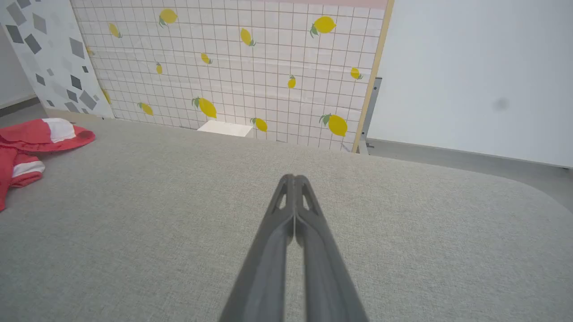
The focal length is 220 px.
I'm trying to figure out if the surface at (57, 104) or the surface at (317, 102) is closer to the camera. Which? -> surface at (317, 102)
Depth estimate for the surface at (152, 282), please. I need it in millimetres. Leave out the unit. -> 209
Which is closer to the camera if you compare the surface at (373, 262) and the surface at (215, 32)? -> surface at (373, 262)
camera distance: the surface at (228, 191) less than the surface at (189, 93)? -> yep
